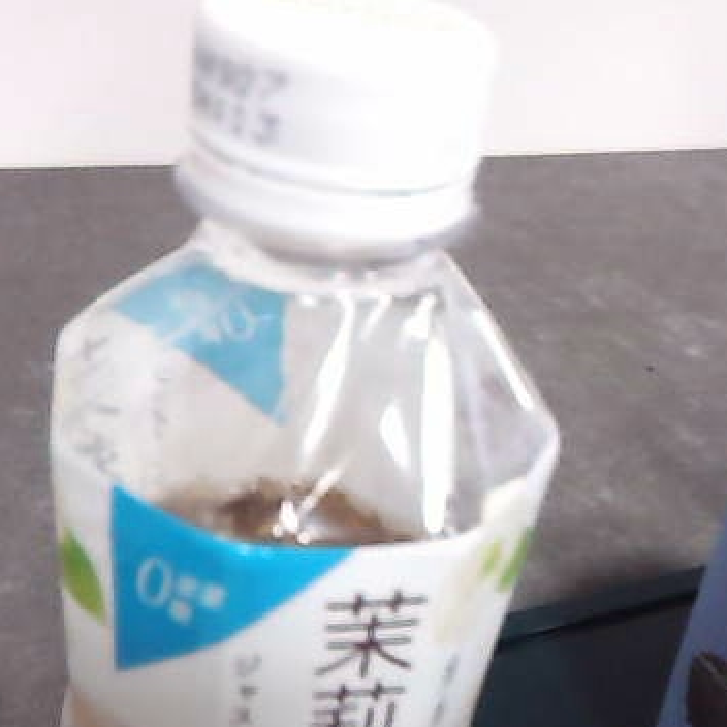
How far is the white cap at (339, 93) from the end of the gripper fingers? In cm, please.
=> 7.4 cm
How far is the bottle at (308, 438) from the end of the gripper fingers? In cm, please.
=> 4.1 cm
